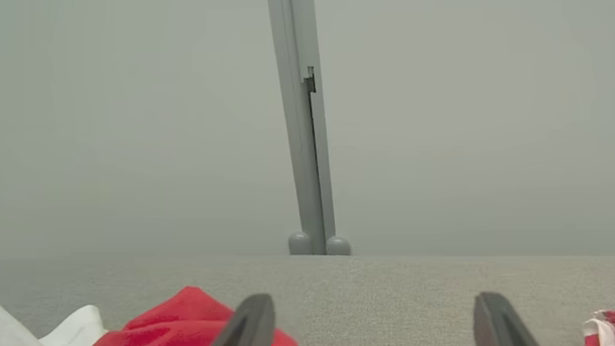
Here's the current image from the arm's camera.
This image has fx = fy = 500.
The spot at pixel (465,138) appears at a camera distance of 0.71 m.
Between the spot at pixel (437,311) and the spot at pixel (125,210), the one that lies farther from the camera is the spot at pixel (125,210).
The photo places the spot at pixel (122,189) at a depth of 0.89 m.
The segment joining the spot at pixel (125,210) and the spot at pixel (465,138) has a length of 0.58 m.
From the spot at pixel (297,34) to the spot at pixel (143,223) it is 0.43 m.
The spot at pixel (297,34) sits 0.73 m from the camera.
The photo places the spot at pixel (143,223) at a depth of 0.91 m.
